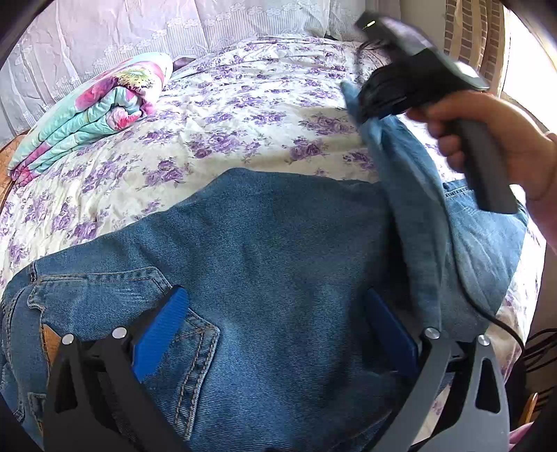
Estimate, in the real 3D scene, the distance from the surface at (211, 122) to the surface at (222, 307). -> 27.3 centimetres
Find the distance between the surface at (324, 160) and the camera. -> 21.3 centimetres
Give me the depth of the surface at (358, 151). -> 22.9 centimetres
